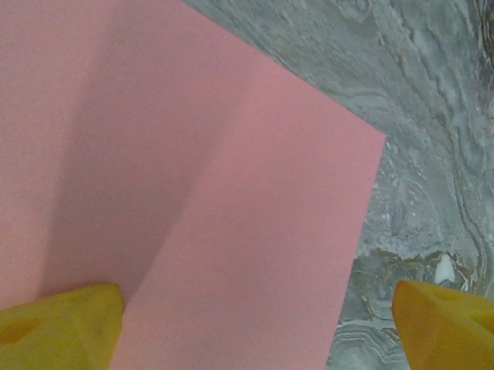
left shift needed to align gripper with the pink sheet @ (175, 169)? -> Yes.
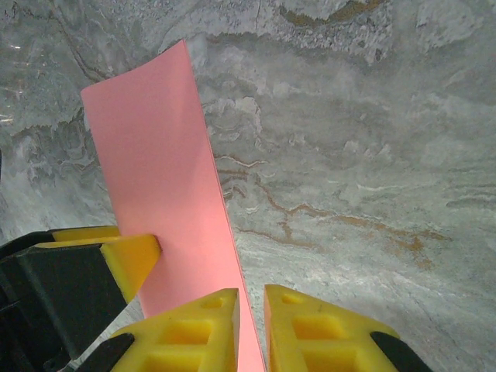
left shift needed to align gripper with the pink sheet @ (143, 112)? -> Yes.
